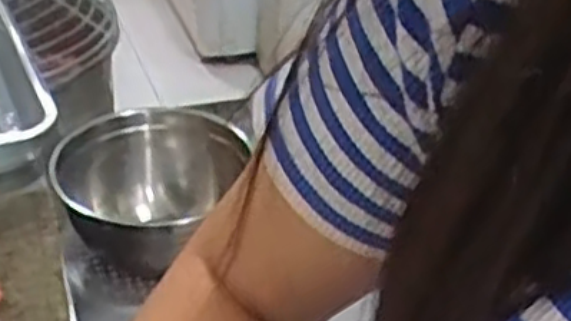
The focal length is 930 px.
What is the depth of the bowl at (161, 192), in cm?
133.1
